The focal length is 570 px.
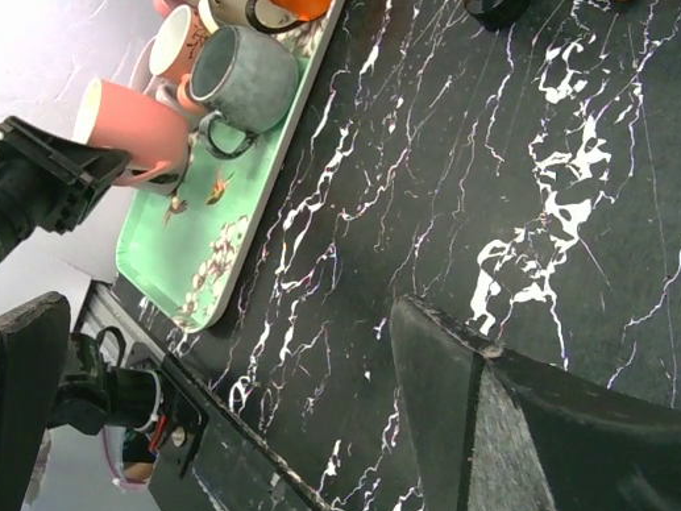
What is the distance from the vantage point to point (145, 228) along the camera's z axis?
75.3 cm

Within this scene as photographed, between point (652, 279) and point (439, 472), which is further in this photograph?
point (652, 279)

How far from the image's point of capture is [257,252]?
560 mm

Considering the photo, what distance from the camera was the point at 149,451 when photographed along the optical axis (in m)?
0.604

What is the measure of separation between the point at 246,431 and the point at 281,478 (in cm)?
6.3

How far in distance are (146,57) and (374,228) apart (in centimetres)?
43.8

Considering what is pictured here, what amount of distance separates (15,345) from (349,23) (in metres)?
0.510

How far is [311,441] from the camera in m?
0.443

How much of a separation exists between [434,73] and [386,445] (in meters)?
0.279

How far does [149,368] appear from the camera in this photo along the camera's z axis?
638 mm

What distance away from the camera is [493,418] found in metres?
0.091

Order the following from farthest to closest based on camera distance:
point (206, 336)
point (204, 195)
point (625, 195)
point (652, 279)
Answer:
point (204, 195) → point (206, 336) → point (625, 195) → point (652, 279)

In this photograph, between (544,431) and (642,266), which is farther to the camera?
(642,266)

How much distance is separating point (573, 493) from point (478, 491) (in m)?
0.030

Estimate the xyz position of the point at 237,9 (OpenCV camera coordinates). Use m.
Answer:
(-0.111, -0.265, 0.598)

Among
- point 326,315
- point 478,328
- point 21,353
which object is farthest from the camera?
point 326,315

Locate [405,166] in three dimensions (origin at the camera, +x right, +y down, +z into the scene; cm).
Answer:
(4.8, -6.9, 45.0)

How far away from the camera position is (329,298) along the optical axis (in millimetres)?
470

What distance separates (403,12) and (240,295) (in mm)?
300

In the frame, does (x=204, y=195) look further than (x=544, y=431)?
Yes

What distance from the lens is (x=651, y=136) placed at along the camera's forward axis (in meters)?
0.328

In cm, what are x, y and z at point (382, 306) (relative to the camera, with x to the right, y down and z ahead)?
(2.9, 3.7, 42.9)

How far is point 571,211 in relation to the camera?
348mm
